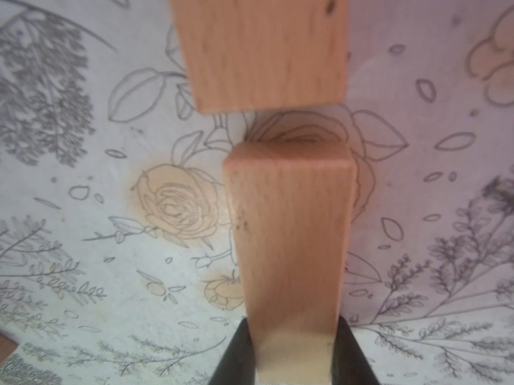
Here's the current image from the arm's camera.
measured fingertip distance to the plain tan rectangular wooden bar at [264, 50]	9.3 cm
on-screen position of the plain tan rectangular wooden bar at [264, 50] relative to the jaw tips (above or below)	above
